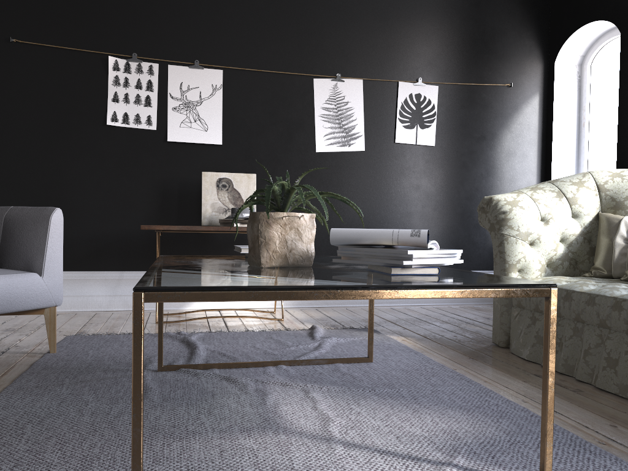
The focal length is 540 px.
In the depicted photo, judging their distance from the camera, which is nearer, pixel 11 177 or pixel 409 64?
pixel 11 177

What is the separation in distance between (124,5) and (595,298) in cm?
413

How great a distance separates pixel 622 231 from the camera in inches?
123

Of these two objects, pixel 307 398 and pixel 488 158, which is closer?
pixel 307 398

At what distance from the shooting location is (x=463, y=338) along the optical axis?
3.60 meters

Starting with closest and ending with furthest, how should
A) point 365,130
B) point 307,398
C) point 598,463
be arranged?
point 598,463
point 307,398
point 365,130

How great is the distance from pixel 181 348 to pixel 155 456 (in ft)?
4.97

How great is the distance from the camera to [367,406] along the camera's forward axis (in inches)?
84.4

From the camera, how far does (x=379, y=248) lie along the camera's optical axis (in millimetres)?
1709

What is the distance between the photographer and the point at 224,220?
4.19 m

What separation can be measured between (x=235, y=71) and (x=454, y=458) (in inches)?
154

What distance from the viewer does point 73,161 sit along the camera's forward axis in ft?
14.5

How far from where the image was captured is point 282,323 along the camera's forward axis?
4.04 m

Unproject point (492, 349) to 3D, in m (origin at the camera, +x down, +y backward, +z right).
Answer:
(0.62, -3.28, 1.07)

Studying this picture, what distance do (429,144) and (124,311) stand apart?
10.3 feet

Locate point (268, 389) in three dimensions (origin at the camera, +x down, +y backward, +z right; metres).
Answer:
(0.62, -2.35, -0.19)

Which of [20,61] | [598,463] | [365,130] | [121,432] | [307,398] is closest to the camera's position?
[598,463]

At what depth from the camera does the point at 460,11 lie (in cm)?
520

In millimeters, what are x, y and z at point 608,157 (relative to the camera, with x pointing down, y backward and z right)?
(-834, -5126, 2772)

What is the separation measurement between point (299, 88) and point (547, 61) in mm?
2576

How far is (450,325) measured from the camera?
4.07 metres

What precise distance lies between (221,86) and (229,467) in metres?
3.75

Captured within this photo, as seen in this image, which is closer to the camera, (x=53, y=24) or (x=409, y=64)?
(x=53, y=24)
